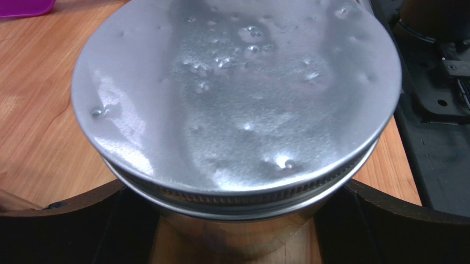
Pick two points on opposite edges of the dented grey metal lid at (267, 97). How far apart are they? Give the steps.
True size ≈ 8.7 cm
Opposite edges: (71, 97), (398, 97)
Size in the image = 398 − 71 = 327 px
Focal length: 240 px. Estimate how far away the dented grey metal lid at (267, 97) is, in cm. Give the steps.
Distance = focal length × true size ÷ size in the image = 240 × 8.7 ÷ 327 = 6.4 cm
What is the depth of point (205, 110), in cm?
6.1
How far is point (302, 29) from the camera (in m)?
0.074
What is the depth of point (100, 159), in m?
0.157
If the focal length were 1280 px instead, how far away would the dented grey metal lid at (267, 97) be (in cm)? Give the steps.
Distance = focal length × true size ÷ size in the image = 1280 × 8.7 ÷ 327 = 34.1 cm
